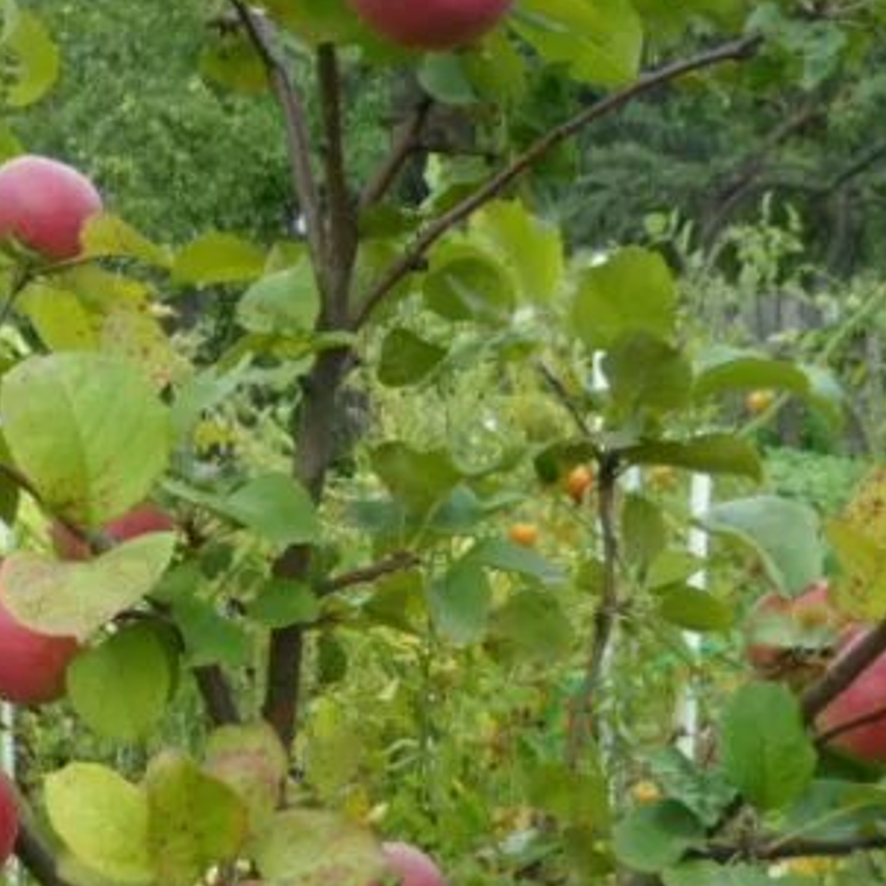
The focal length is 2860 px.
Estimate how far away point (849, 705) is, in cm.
108.7
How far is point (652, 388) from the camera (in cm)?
116.8
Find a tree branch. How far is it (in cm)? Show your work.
Location: (535, 159)
Endpoints: (350, 324), (758, 36)
Span in the image = √((758 - 350)² + (324 - 36)²) = 499 px
True span ≈ 20.6 cm
Depth = focal length × true span / span in the image = 2860 × 20.6 / 499 = 118.1 cm
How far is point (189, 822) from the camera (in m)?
1.01
